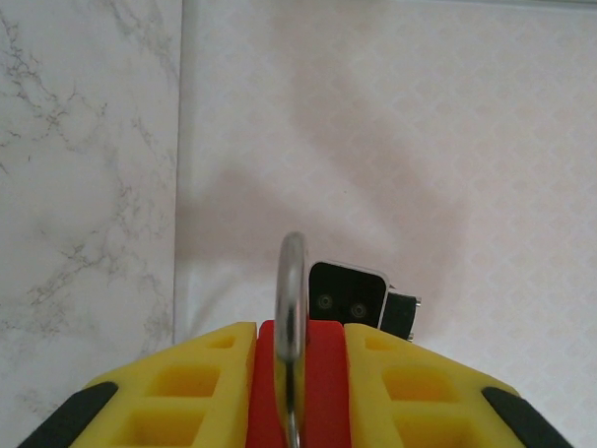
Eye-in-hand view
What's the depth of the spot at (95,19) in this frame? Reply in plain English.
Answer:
Measured from the camera, the spot at (95,19) is 30.0 cm away.
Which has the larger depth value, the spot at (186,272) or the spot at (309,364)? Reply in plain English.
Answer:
Of the pair the spot at (186,272) and the spot at (309,364), the one farther out is the spot at (186,272).
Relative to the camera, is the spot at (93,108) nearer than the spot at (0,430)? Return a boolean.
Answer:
False
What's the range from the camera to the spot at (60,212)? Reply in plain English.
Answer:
The distance from the camera to the spot at (60,212) is 25.7 cm.
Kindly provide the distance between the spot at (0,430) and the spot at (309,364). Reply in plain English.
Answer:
distance from the spot at (0,430) to the spot at (309,364) is roughly 22.0 cm
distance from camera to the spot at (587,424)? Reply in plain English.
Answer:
The distance between the lens and the spot at (587,424) is 71.8 cm.
